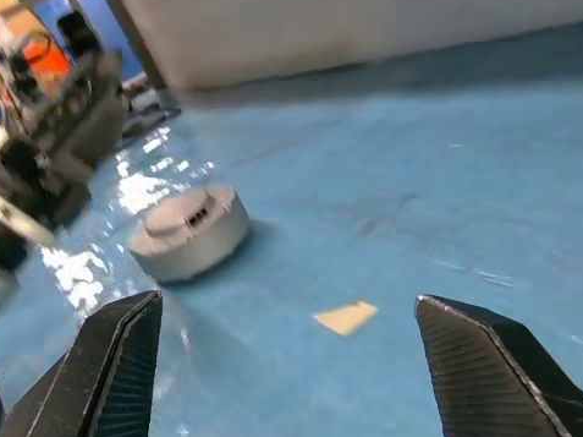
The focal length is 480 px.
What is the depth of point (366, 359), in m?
0.222
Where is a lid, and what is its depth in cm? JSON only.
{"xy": [181, 217], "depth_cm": 36.0}
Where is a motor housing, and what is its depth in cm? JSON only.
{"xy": [196, 251], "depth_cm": 34.5}
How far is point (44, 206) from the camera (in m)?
0.250
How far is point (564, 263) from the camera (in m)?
0.215
